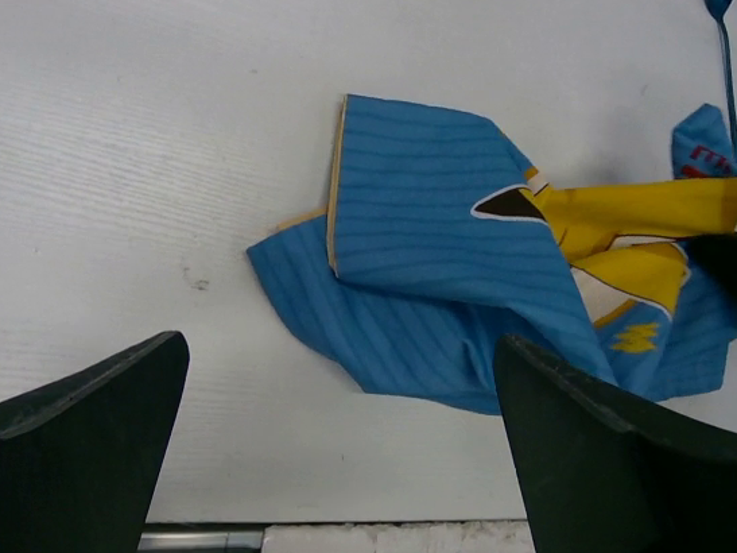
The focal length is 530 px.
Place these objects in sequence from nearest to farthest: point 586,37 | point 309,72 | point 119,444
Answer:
point 119,444 → point 309,72 → point 586,37

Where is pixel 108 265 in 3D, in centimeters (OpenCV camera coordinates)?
(-13.8, -0.6, 27.5)

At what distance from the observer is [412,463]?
0.354m

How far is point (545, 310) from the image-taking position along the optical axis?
0.309 m

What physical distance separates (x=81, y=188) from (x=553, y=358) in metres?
0.252

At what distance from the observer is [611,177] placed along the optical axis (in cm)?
42.6

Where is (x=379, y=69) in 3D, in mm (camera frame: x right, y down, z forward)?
(7, -133, 339)

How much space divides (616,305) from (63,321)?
0.326 m

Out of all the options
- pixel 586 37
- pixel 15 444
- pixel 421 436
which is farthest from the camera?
pixel 586 37

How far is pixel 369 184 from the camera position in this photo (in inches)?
12.87

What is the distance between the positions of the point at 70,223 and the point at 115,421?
0.200 m

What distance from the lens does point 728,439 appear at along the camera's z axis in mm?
75

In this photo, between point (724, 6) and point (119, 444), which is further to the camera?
point (724, 6)

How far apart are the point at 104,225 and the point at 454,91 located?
239 millimetres

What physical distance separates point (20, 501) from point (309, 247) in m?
0.239

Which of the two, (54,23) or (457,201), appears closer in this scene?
(54,23)

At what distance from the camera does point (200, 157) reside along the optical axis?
0.958 ft

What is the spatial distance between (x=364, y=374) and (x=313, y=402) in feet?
0.118

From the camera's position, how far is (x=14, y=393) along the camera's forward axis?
260 millimetres

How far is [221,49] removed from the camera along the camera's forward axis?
0.298 m

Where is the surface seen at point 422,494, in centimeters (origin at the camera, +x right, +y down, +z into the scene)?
(3.7, 14.9, 35.7)

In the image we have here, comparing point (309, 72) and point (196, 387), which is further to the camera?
point (309, 72)

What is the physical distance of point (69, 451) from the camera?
3.49 inches
